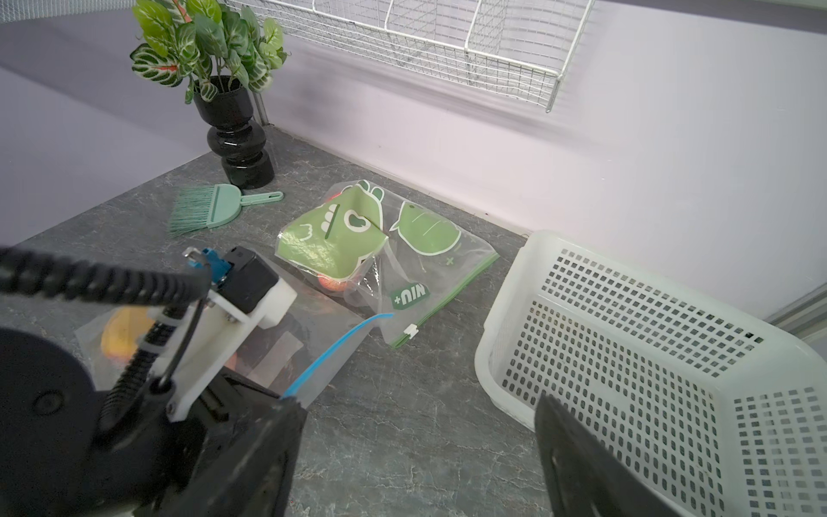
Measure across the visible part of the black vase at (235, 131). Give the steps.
Actual size ≈ 9.8 cm
Edges: (208, 143), (257, 123)
Apparent size = √((257 − 208)² + (143 − 123)²) = 53 px
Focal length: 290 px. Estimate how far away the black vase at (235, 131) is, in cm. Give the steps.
Distance from the camera = focal length × actual size ÷ apparent size = 290 × 9.8 ÷ 53 = 53.6 cm
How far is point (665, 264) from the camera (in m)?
0.488
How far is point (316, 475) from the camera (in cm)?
31.4
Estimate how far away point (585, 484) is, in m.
0.069
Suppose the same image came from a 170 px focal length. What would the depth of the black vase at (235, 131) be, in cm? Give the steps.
Distance from the camera = focal length × actual size ÷ apparent size = 170 × 9.8 ÷ 53 = 31.4 cm
